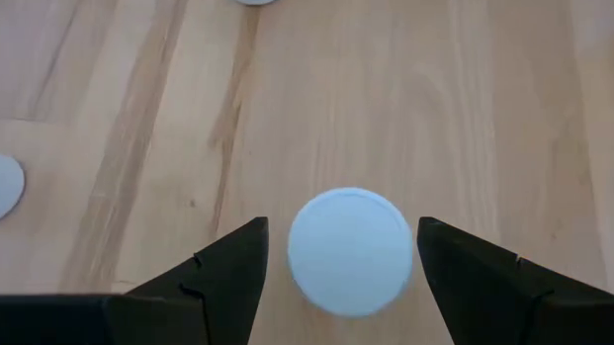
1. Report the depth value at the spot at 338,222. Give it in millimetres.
94 millimetres, roughly.
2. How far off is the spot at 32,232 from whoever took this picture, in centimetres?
The camera is 16.7 centimetres from the spot at 32,232.
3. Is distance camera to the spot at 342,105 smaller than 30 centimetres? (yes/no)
Yes
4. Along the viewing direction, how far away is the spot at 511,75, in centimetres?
Around 18.3 centimetres.
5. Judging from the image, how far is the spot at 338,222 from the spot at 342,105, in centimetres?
It comes to 10.3 centimetres.
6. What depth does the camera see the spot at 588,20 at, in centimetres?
Its depth is about 19.3 centimetres.
